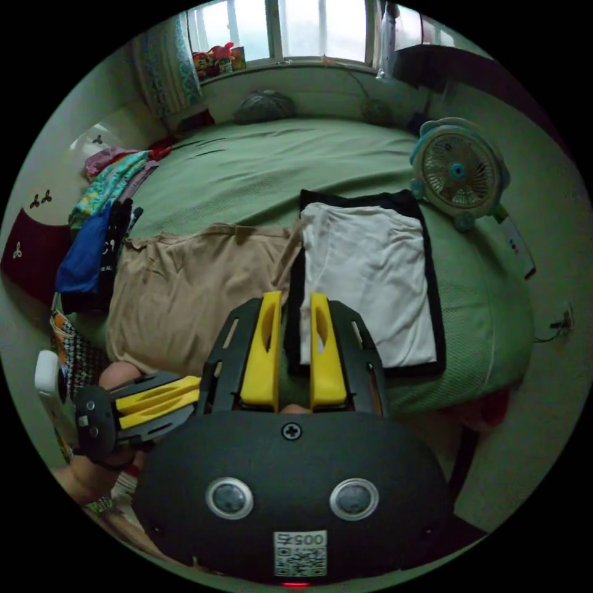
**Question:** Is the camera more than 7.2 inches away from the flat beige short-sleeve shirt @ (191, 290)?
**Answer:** Yes.

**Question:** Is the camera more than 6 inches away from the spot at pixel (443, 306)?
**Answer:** Yes.

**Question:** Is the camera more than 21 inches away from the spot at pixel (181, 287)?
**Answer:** No.

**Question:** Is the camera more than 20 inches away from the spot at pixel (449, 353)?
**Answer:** No.

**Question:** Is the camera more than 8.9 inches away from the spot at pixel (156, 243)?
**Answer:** Yes.

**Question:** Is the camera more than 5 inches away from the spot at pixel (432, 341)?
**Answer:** Yes.

